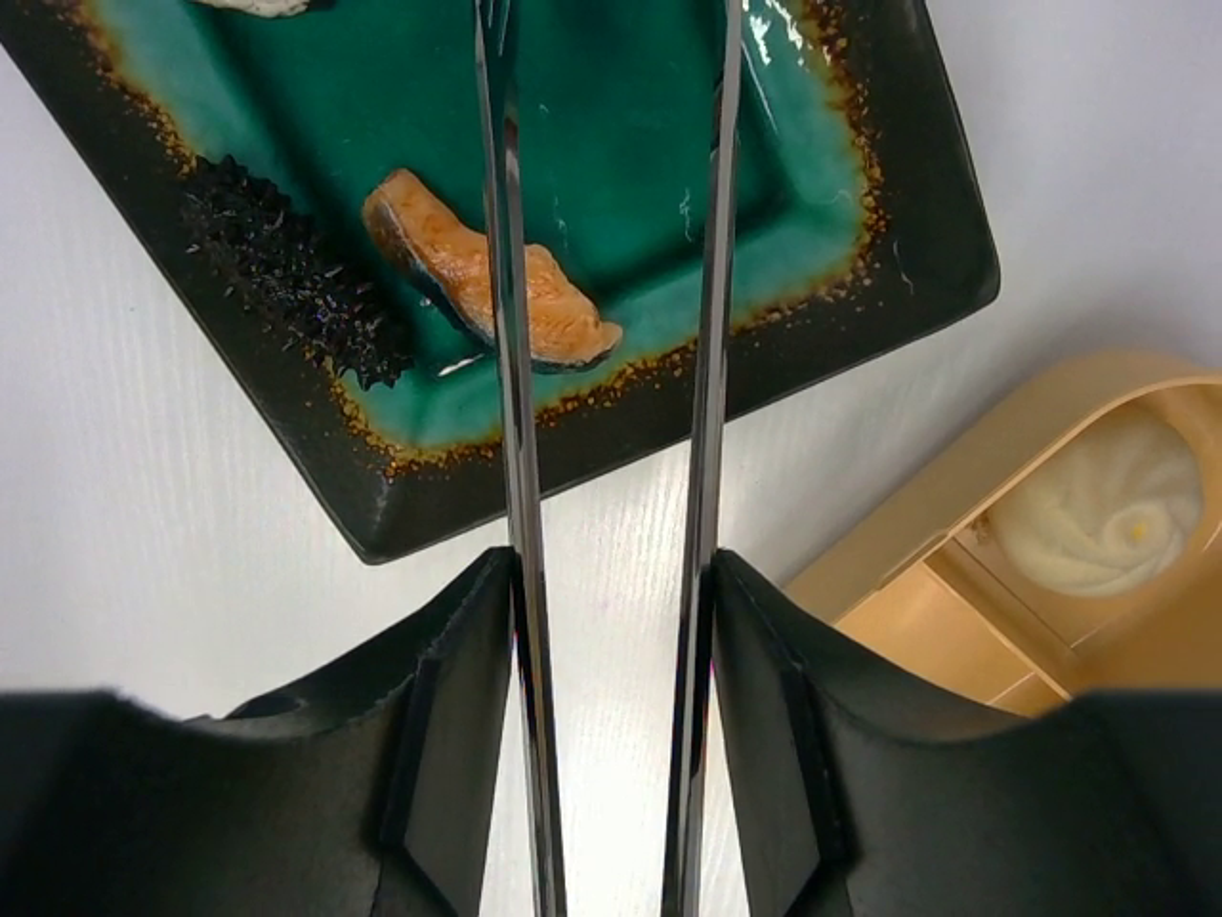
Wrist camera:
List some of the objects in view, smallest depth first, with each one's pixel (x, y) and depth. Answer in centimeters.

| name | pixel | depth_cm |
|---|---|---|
| black seaweed clump | [273, 256] | 19.5 |
| black tray | [925, 258] | 19.8 |
| salmon piece | [405, 220] | 20.3 |
| white food piece | [1117, 505] | 20.5 |
| tan plastic container | [923, 583] | 25.4 |

